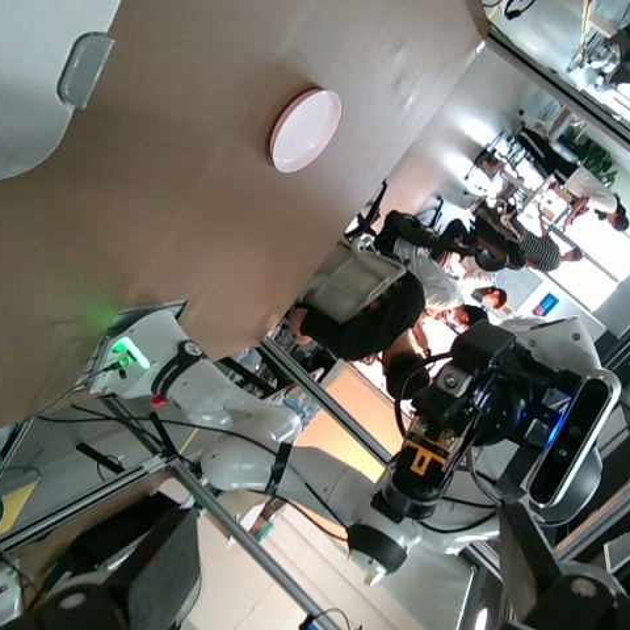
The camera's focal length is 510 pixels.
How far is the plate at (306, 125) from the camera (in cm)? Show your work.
True size ≈ 18.0 cm
Opposite edges: (278, 168), (330, 90)
Size in pixels = √((330 - 278)² + (168 - 90)²) = 94 px
Depth = focal length × true size / size in pixels = 510 × 18.0 / 94 = 97.7 cm
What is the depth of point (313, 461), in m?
0.932
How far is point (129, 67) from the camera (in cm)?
60.7
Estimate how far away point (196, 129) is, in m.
0.770
